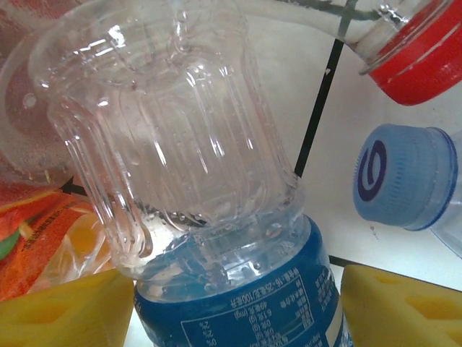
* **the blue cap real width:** 3.2 cm
